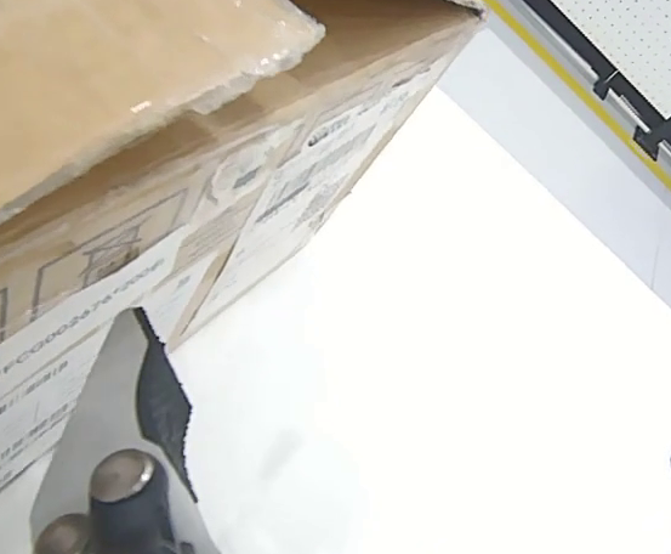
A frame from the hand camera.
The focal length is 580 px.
- measured depth of pixel <339, 553>: 269 millimeters
- measured depth of pixel <519, 368>: 365 millimeters
- measured depth of pixel <528, 202>: 455 millimeters
- measured depth of pixel <534, 17>: 2143 millimeters
- measured depth of pixel <578, 99>: 2003 millimeters
- measured depth of pixel <249, 214>: 184 millimeters
- distance camera to pixel <310, 462>: 282 millimeters
